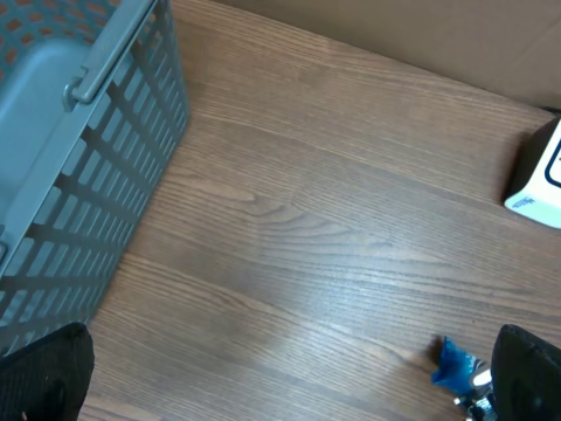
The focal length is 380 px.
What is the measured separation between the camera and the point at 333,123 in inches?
20.22

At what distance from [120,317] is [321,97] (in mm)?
382

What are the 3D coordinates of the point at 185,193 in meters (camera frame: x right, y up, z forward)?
(-0.122, 0.022, 0.489)

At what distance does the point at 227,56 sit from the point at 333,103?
0.532ft

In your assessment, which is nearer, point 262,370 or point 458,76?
point 262,370

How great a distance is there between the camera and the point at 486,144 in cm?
51.3

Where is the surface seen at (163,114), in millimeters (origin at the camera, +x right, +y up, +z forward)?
(-116, 96, 379)

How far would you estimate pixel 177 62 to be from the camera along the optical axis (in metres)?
0.362

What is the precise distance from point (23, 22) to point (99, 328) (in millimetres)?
384

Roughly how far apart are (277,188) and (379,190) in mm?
133

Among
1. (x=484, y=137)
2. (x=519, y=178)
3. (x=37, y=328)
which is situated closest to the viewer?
(x=37, y=328)

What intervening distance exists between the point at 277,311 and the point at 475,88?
41.3cm

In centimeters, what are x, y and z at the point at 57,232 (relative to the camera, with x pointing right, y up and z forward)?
(-15.7, -1.5, 26.9)

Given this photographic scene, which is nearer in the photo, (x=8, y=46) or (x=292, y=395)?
(x=292, y=395)

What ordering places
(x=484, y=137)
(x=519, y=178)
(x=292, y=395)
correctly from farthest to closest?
(x=484, y=137)
(x=519, y=178)
(x=292, y=395)

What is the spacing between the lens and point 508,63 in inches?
18.74

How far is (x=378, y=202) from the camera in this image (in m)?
0.492

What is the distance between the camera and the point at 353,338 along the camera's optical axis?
457 millimetres

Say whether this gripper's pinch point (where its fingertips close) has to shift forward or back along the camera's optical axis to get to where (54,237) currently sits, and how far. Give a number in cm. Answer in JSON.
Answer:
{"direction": "forward", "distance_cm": 17.3}

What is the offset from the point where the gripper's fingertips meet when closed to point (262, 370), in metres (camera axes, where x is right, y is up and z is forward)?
(-0.022, -0.155, 0.353)

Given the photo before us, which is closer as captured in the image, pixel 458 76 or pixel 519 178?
pixel 519 178

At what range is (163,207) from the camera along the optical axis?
48.5 centimetres

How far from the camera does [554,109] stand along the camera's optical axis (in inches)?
20.48

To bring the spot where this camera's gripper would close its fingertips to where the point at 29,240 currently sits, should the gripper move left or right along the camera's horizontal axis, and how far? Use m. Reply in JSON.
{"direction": "left", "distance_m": 0.164}

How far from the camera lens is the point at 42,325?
1.017 feet

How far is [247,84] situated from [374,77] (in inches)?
7.01

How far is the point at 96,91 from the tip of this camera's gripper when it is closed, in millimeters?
197
